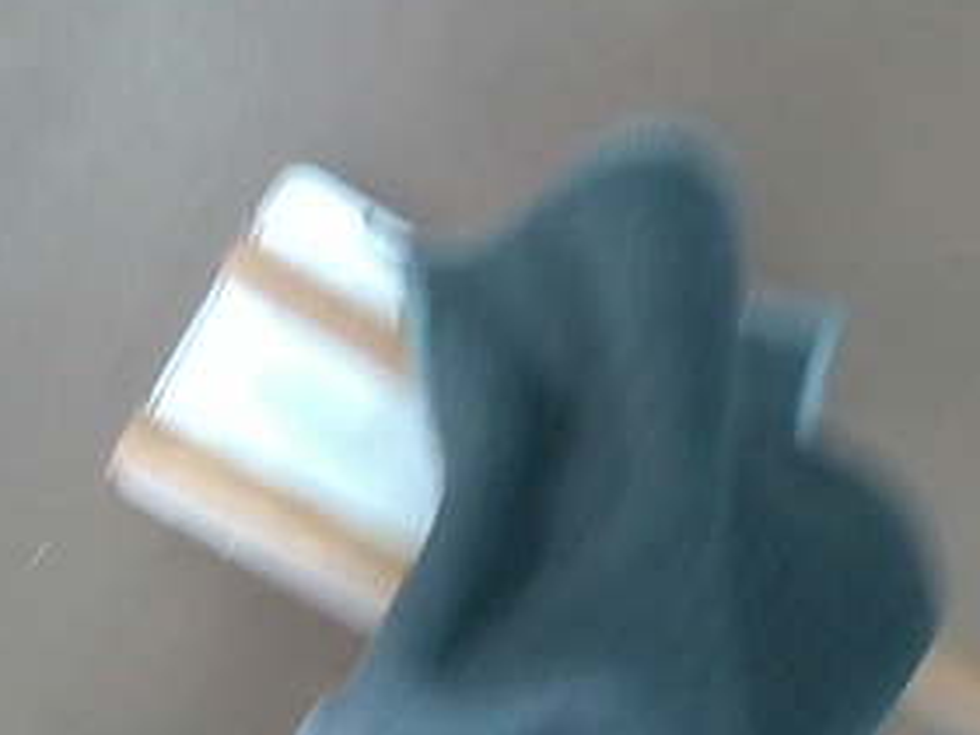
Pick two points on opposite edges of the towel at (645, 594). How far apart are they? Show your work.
Actual size: about 11.2 cm
Edge pixels: (427, 535), (914, 668)
Size in the image = sqrt((914 - 427)^2 + (668 - 535)^2) = 505 px
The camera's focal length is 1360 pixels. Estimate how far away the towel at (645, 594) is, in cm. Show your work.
Distance from the camera = focal length * actual size / size in the image = 1360 * 11.2 / 505 = 30.2 cm
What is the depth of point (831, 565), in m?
0.303
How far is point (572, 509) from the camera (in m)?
0.301
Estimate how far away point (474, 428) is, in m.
0.308
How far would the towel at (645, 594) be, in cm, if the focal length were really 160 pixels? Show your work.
Distance from the camera = focal length * actual size / size in the image = 160 * 11.2 / 505 = 3.5 cm
